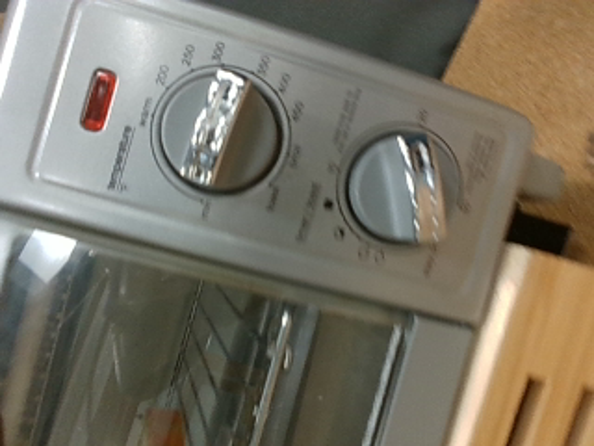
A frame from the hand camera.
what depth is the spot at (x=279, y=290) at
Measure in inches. About 7.4 inches.
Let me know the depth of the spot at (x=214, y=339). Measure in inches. About 7.5 inches.
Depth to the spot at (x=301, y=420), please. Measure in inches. About 7.8 inches.
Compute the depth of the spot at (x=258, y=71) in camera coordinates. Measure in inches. About 7.0 inches.
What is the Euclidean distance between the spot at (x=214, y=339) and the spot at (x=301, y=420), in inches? About 1.7 inches.
